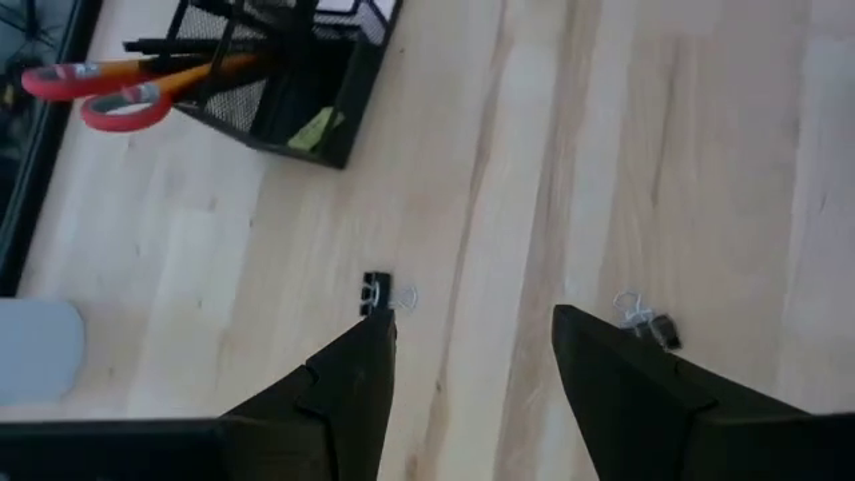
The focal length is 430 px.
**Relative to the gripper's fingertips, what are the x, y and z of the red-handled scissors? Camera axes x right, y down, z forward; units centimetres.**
(-18.8, -12.1, 15.9)

